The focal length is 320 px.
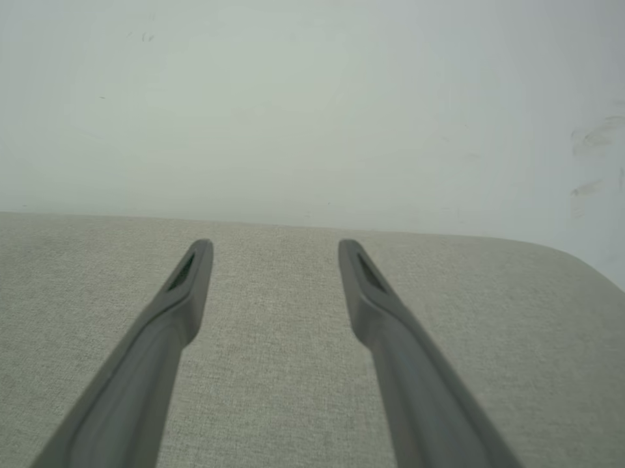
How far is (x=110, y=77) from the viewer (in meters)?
0.500

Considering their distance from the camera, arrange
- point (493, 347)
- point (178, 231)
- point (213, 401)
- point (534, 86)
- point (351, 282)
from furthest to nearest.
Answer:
point (534, 86) > point (178, 231) > point (493, 347) > point (213, 401) > point (351, 282)

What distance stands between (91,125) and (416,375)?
68.1 centimetres

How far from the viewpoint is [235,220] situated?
62.6 centimetres

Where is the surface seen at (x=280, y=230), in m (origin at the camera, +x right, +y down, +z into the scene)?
(-0.045, -0.005, 0.445)

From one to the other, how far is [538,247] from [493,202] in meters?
0.148

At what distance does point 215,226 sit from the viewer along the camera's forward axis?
1.463ft

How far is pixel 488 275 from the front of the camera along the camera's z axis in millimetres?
378

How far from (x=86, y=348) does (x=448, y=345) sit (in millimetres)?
300

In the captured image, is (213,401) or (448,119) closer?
(213,401)

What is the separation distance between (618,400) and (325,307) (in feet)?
0.746

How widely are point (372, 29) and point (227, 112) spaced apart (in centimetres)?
25.6

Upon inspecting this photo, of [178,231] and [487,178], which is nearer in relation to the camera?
[178,231]

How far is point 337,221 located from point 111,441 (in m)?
0.583

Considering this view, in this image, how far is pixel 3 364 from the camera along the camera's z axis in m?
0.215

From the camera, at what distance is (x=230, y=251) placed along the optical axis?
1.233 feet

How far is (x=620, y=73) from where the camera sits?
0.504 m

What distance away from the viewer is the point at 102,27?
46.5 centimetres

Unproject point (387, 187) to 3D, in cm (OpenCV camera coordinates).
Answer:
(13.3, -8.4, 59.2)

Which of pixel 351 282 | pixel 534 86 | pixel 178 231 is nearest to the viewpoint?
pixel 351 282

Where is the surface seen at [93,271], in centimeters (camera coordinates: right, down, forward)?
(-24.2, 4.2, 32.3)

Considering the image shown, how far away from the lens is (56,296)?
0.284 meters

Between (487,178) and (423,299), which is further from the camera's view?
(487,178)
